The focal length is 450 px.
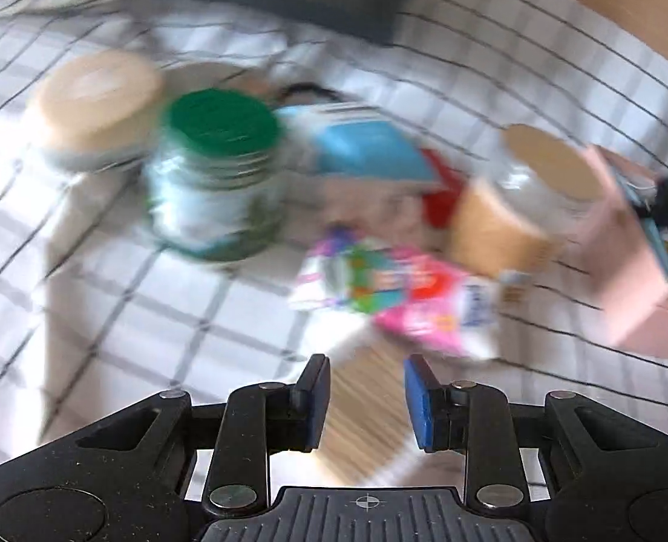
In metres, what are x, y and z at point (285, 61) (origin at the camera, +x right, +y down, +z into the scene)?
(-0.047, -0.192, 0.380)

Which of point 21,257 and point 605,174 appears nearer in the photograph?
point 21,257

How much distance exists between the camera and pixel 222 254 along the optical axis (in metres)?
0.227

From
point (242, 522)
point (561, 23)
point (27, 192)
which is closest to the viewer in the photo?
point (242, 522)

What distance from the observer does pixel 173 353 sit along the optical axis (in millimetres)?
211

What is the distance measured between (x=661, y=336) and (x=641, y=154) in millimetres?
248

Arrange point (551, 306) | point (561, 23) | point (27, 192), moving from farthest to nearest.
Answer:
point (561, 23), point (551, 306), point (27, 192)

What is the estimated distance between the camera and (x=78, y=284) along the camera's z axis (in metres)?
0.217

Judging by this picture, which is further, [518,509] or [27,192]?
[27,192]

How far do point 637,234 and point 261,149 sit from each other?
274 millimetres

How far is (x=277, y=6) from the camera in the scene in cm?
31.9

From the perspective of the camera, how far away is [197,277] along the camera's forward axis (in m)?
0.244

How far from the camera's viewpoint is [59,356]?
185 millimetres

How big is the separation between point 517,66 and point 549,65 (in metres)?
0.043

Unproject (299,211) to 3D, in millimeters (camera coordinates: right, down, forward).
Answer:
(-24, -40, 299)

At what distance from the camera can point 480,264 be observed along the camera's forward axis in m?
0.262

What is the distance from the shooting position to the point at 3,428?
0.157 m

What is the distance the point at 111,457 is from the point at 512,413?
82 millimetres

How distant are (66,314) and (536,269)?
0.271 m

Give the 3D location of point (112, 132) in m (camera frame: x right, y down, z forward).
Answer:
(-0.120, -0.073, 0.211)

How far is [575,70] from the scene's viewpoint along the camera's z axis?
39.4 centimetres

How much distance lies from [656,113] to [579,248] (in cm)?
21.1

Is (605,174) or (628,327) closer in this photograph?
(628,327)
